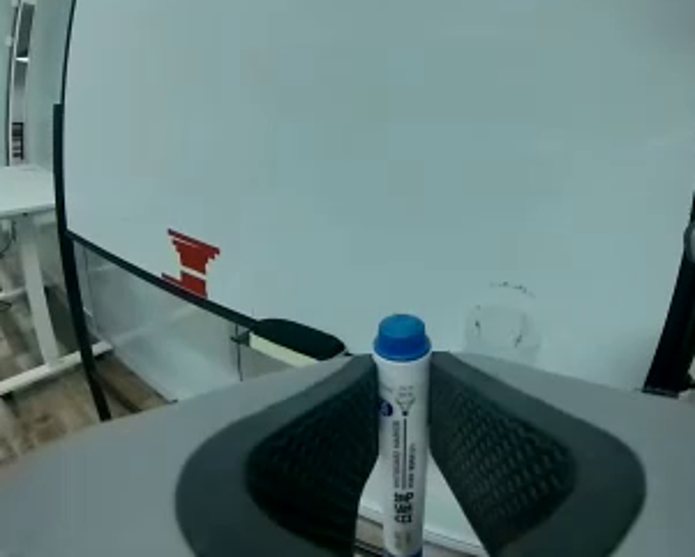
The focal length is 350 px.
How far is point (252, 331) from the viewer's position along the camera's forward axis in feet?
1.51

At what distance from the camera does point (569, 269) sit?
0.30 metres

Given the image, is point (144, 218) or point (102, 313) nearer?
point (144, 218)

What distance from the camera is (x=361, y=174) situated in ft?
1.22

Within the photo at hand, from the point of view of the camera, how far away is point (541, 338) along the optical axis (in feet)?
1.11

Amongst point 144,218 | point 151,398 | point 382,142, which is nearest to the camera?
point 382,142

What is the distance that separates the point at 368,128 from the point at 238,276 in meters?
0.29

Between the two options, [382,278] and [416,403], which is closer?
[416,403]

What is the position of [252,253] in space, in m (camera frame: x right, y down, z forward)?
(-0.131, -0.033, 0.484)

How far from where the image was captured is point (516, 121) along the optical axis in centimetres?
27.9

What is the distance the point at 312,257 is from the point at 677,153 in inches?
16.16

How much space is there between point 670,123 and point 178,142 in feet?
2.07

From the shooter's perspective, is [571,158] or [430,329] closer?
[571,158]

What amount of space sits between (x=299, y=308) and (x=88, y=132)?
2.049 feet

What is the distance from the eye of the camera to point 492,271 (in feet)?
1.11

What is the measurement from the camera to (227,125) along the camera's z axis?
1.444 feet

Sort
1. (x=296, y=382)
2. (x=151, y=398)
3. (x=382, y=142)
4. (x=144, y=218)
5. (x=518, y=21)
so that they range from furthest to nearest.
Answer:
1. (x=151, y=398)
2. (x=144, y=218)
3. (x=382, y=142)
4. (x=518, y=21)
5. (x=296, y=382)

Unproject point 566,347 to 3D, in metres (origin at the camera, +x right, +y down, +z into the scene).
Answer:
(0.224, 0.082, 0.328)

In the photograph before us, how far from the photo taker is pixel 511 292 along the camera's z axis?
13.25 inches

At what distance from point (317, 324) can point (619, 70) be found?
44.6 cm

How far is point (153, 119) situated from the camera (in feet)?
1.69

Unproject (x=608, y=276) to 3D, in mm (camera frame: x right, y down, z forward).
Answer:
(249, 9, 286)

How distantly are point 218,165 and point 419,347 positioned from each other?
1.482ft
